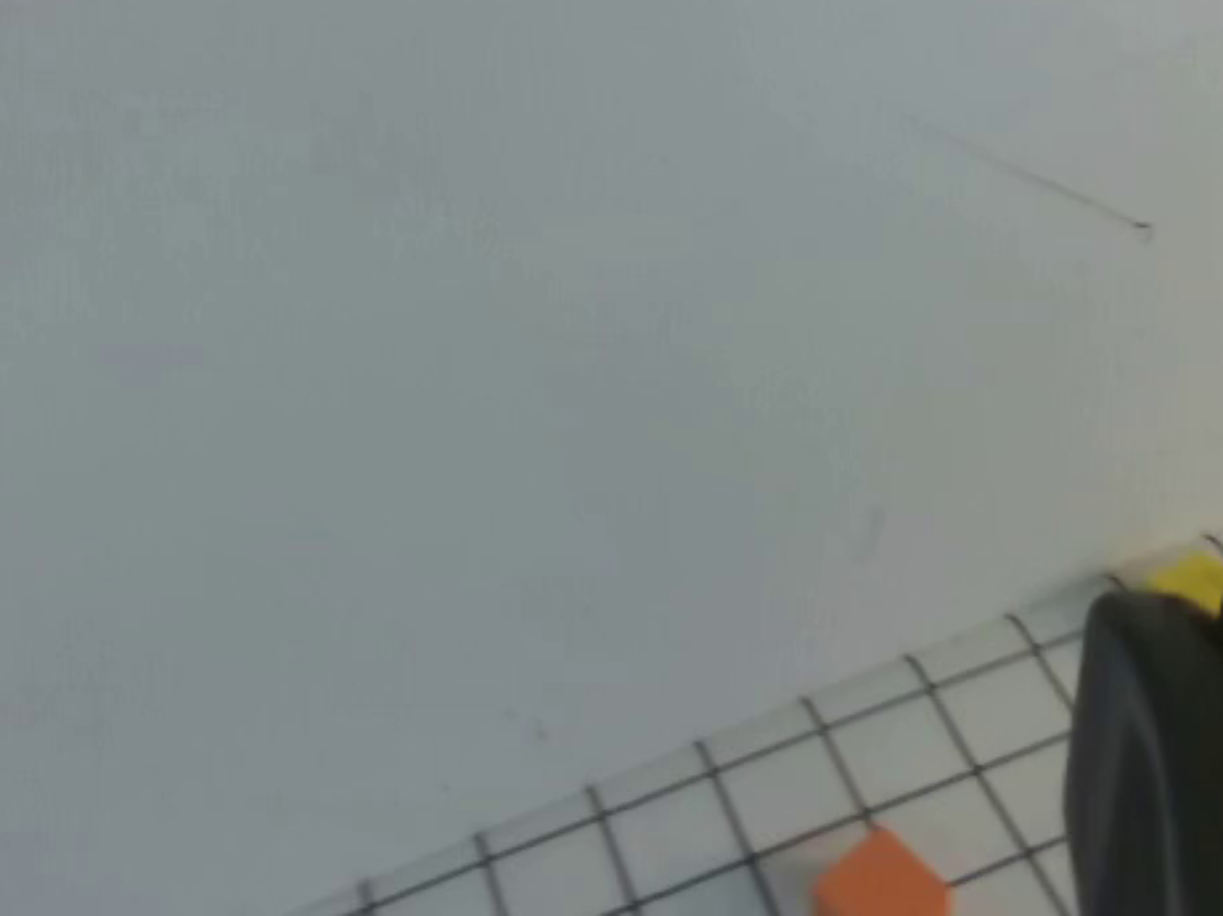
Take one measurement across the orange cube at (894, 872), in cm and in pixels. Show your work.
Physical size ~ 3.9 cm
Edges: (827, 872), (933, 872)
Size in pixels = 933 - 827 = 106 px
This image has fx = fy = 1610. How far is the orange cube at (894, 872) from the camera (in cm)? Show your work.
Depth = focal length * physical size / size in pixels = 1610 * 3.9 / 106 = 59.2 cm
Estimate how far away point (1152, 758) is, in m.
0.095
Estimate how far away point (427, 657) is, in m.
0.574
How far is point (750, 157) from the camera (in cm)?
48.4
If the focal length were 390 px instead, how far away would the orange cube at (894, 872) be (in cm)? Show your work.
Depth = focal length * physical size / size in pixels = 390 * 3.9 / 106 = 14.3 cm
